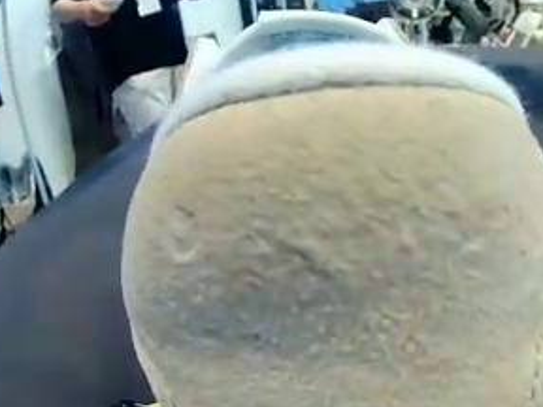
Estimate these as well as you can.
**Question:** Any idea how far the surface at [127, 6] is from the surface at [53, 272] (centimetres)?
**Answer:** about 120.1cm

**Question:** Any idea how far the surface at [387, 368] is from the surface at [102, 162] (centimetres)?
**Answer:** about 53.8cm

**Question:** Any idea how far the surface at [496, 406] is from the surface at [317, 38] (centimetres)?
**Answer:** about 8.6cm

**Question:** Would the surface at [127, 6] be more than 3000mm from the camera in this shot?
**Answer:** no

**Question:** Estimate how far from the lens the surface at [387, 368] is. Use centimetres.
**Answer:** about 4.7cm

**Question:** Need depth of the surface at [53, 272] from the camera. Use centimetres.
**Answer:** about 28.5cm

